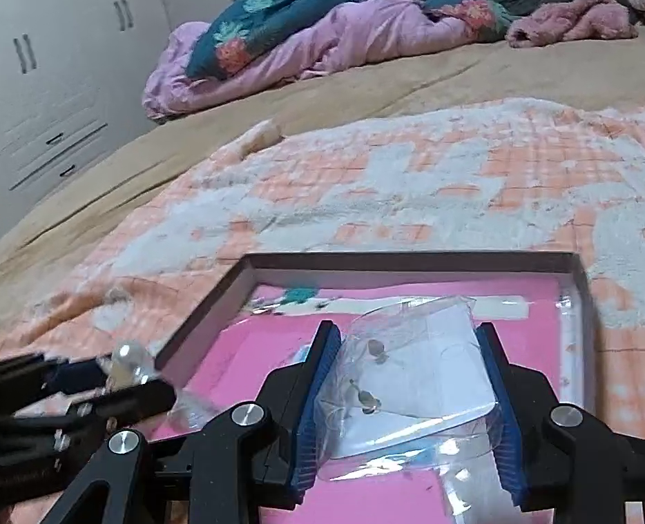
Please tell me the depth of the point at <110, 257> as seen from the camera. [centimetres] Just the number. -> 61.9
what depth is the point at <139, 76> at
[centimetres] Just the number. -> 246.3
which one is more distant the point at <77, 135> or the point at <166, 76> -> point at <77, 135>
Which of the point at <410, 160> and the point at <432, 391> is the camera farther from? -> point at <410, 160>
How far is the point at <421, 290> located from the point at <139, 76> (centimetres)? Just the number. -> 279.8
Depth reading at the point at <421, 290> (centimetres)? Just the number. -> 33.4
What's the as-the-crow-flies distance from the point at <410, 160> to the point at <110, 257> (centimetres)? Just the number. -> 48.7
